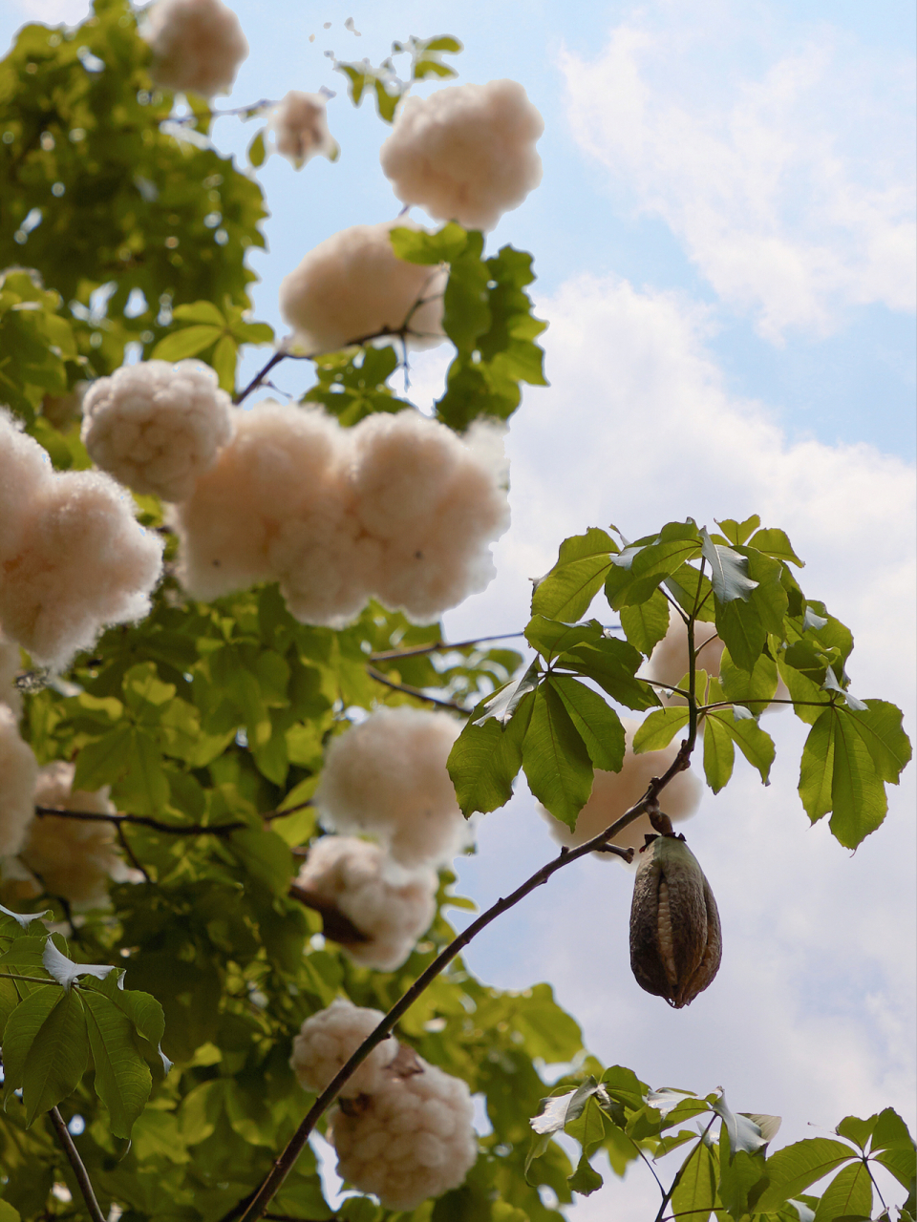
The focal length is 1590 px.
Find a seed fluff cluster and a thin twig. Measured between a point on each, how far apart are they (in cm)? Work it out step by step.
Seed fluff cluster: pixel (345, 512), depth: about 98.0 cm
Thin twig: pixel (143, 821), depth: about 104.5 cm
Gap across the image: about 24.2 cm
Depth gap = 104.5 - 98.0 = 6.5 cm
Straight-line distance = sqrt(gap across the image^2 + depth gap^2) = sqrt(24.2^2 + 6.5^2) = 25.1 cm
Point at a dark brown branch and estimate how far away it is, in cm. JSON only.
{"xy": [437, 648], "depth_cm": 131.4}
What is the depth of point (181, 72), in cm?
158.7
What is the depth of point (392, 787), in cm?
107.0
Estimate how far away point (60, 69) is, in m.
1.561
